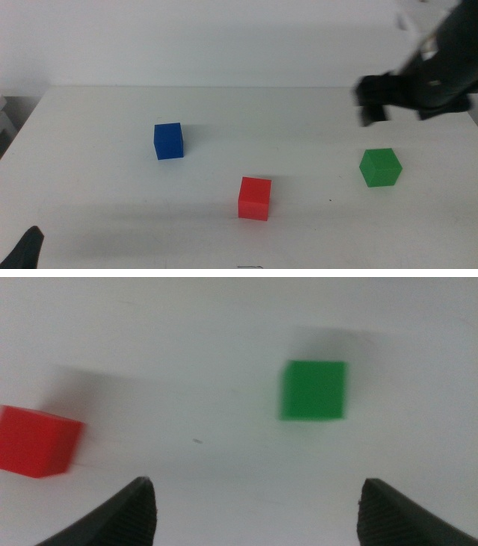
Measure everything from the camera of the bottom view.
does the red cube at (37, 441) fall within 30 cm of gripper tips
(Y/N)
Y
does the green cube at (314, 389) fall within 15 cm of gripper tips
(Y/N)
N
